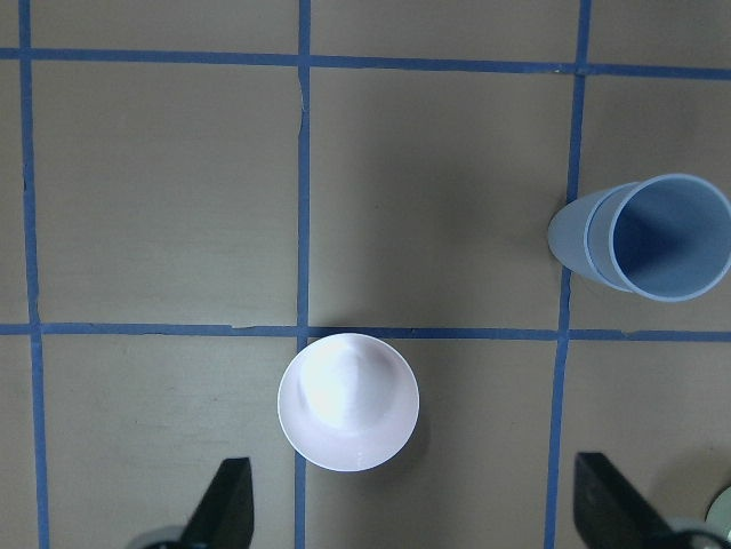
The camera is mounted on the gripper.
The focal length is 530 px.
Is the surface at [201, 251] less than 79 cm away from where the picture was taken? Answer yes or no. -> Yes
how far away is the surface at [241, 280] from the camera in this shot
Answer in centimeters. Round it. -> Around 48 cm
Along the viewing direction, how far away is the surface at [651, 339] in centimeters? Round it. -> Around 49 cm
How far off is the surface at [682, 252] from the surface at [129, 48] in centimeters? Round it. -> Around 47 cm
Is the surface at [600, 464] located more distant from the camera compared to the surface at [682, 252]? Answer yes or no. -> No
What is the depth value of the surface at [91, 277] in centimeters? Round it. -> Around 47 cm
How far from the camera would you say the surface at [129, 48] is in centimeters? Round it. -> Around 45 cm
